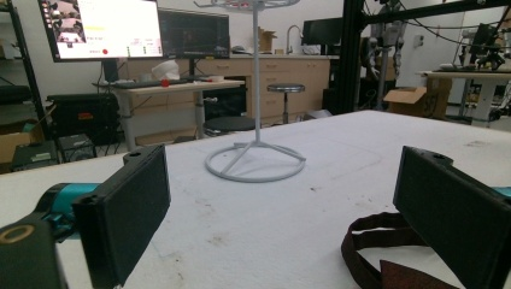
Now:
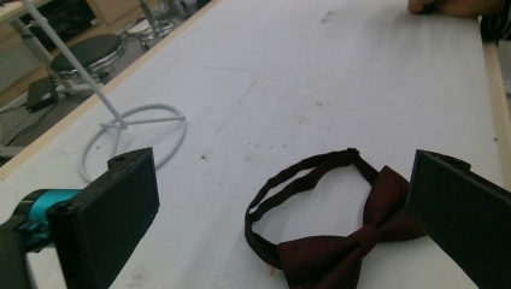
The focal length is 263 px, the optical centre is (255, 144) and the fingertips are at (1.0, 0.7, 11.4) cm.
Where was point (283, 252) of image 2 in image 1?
[388, 280]
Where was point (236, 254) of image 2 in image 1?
[322, 266]
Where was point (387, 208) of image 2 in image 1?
out of view
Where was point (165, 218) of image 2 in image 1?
[261, 213]
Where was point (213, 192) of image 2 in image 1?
[314, 213]
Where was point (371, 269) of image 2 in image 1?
out of view
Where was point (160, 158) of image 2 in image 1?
[271, 176]
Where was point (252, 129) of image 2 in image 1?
[368, 187]
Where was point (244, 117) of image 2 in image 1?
[362, 177]
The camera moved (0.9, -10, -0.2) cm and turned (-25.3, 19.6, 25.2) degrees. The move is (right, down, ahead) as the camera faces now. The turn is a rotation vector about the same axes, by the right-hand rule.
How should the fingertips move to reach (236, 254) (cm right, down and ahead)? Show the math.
In image 1: (322, 266)
Lens distortion: small
Corrected for the turn = (322, 266) rotated by (25.3, -19.6, -25.2) degrees = (246, 126)
Shift in y = 126 − 254 = -128 px
Pixels from centre = 126 − 144 = -18 px
Depth = (focal length × move down − pixels from centre × move ahead) ÷ shift = (263 × (-10) − (-18) × (-0.2)) ÷ (-128) = (-2630 − 3.6) ÷ (-128) = -2633.6 ÷ (-128) = 20.6 cm
Right of the camera = (x − centre x) × depth ÷ focal length = (236 − 255) × 20.6 ÷ 263 = -1.5 cm
Down from the camera = (y − centre y) × depth ÷ focal length = (254 − 144) × 20.6 ÷ 263 = 8.6 cm
Offset = (right, down, depth) − fingertips = (-1.5, 8.6, 20.6) − (1.0, 0.7, 11.4) = (-2.5, 7.9, 9.2) cm
Between the fingers? no
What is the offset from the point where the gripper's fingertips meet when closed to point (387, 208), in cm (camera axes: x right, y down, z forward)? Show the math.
In image 1: out of view, so can't triangulate
Estimated depth ≈ 18.7 cm
Right of the camera = (x − centre x) × depth ÷ focal length = (387 − 255) × 18.7 ÷ 263 = 9.4 cm
Down from the camera = (y − centre y) × depth ÷ focal length = (208 − 144) × 18.7 ÷ 263 = 4.6 cm
Offset = (right, down, depth) − fingertips = (9.4, 4.6, 18.7) − (1.0, 0.7, 11.4) = (8.4, 3.9, 7.3) cm
Between the fingers? no
